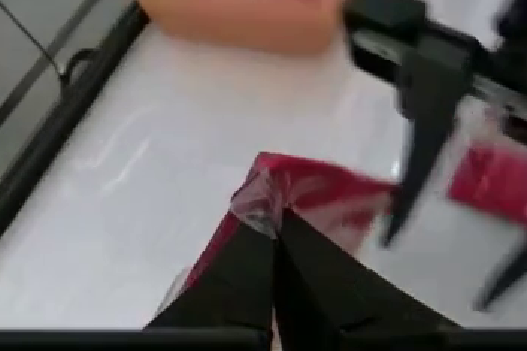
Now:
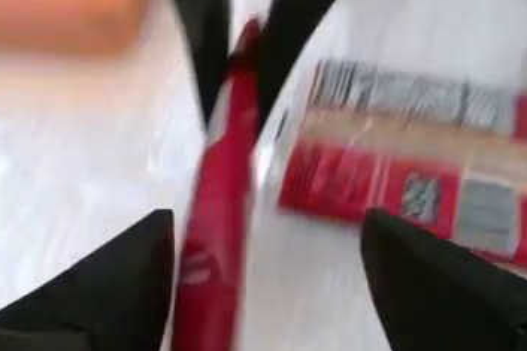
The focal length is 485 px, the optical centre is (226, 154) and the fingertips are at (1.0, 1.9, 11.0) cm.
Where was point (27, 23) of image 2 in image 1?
[251, 26]
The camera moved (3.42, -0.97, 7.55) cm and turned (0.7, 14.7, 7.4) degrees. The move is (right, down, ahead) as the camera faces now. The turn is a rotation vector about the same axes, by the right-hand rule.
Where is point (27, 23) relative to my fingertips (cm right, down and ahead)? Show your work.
In image 1: (251, 26)
Lens distortion: small
Corrected for the turn = (251, 26) rotated by (-0.7, -14.7, -7.4) degrees = (109, 35)
Disparity in x = 109 - 27 = 82 px
Pixels from centre = 109 - 226 = -117 px
Depth = (focal length * move right - pixels from centre * move ahead) / disparity = (485 * 3.42 - (-117) * 7.55) / 82 = (1658.7 - (-883.35)) / 82 = 2542.05 / 82 = 31.0 cm
Right of the camera = (x - centre x) * depth / focal length = (27 - 226) * 31.0 / 485 = -12.7 cm
Down from the camera = (y - centre y) * depth / focal length = (23 - 154) * 31.0 / 485 = -8.4 cm
From the fingertips = (right, down, depth) - fingertips = (-12.7, -8.4, 31.0) - (1.0, 1.9, 11.0) = (-13.7, -10.3, 20.0) cm
Between the fingers? no
